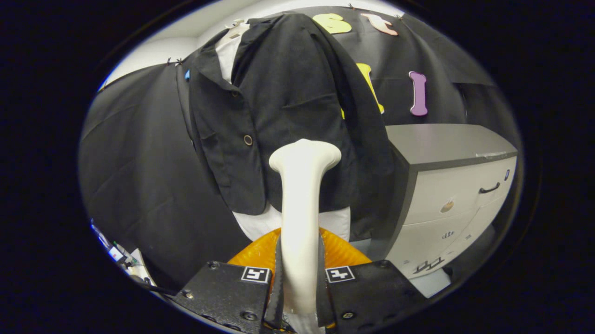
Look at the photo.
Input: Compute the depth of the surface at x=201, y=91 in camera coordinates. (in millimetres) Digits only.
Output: 261
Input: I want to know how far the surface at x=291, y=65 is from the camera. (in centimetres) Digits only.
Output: 21.8
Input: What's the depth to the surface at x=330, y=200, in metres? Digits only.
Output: 0.283
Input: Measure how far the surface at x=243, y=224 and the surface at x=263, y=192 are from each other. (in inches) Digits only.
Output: 6.8
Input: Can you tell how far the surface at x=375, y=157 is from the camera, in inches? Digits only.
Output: 10.4
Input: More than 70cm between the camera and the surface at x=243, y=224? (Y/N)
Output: N
